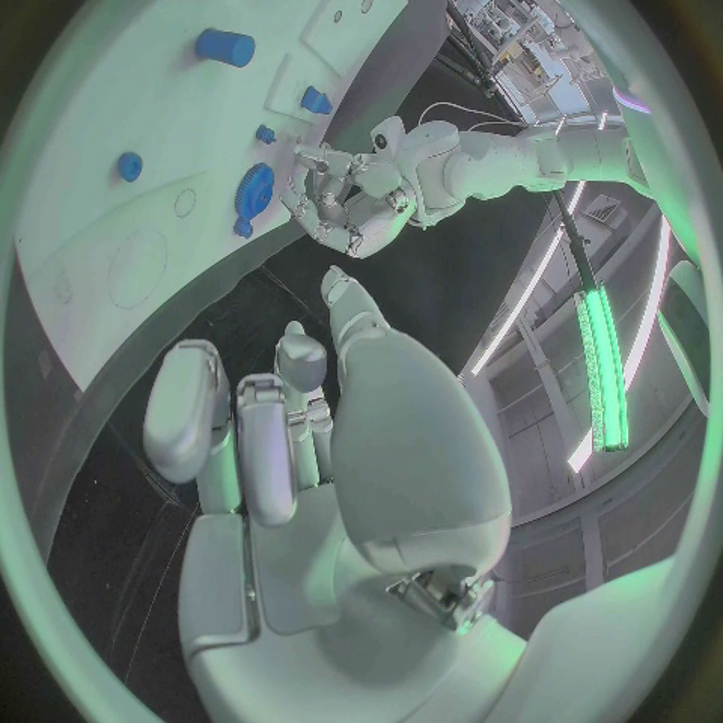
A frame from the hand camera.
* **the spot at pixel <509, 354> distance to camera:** 102 inches
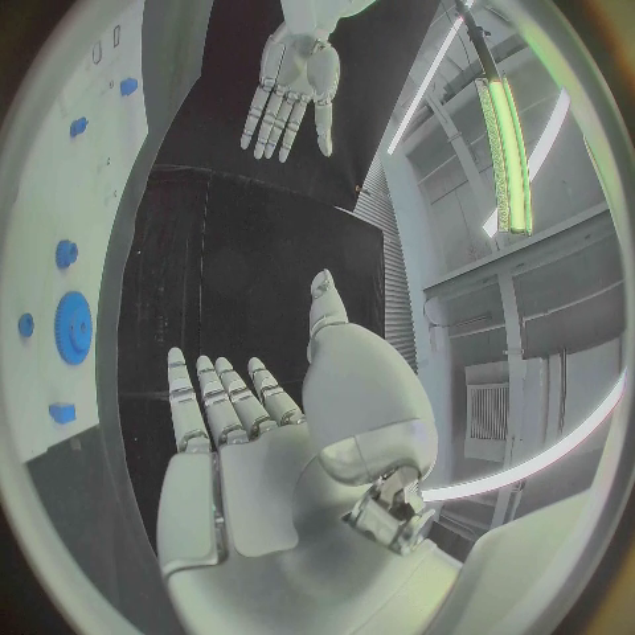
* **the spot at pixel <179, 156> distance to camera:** 20 inches
